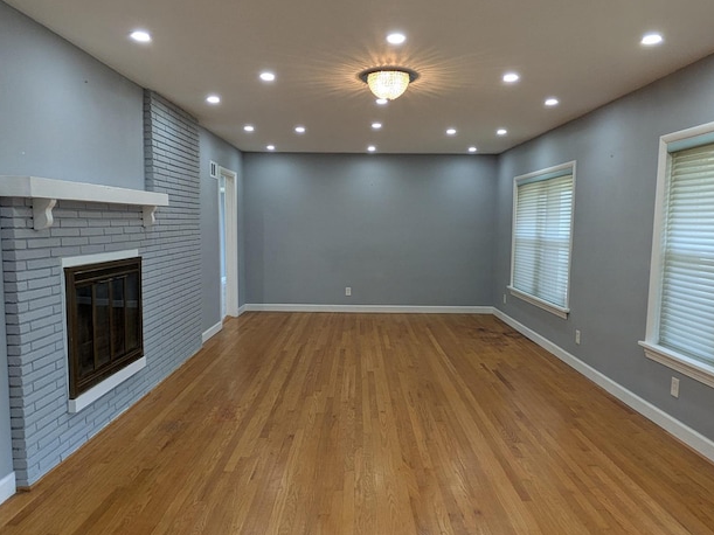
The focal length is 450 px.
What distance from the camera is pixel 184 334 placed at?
473 cm

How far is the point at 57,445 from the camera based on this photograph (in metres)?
2.74

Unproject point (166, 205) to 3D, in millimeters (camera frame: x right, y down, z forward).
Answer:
(-1702, -559, 4043)

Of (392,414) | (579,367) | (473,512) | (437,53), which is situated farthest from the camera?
(579,367)

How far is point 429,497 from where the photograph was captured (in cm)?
243

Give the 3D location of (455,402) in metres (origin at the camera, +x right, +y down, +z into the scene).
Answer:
(0.82, 1.13, 3.74)

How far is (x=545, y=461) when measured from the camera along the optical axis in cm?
280

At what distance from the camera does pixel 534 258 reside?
586 centimetres

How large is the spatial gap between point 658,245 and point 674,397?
1.10 m

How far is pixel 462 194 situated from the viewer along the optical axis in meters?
7.40

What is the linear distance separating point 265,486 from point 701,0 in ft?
11.1

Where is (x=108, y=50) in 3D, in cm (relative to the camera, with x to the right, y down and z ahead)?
(-165, -144, 302)

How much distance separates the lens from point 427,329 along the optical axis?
6355 millimetres

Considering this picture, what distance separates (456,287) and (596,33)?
17.2ft

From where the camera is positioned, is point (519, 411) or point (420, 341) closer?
point (519, 411)

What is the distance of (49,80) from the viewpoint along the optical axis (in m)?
2.72

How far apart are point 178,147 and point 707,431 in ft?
16.2

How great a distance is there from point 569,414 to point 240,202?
18.2 ft

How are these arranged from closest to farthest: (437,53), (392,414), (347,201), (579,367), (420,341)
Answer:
(437,53), (392,414), (579,367), (420,341), (347,201)

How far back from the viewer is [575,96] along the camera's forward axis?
388 cm

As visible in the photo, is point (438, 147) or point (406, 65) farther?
point (438, 147)

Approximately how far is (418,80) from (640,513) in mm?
3136

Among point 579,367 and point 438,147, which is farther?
point 438,147
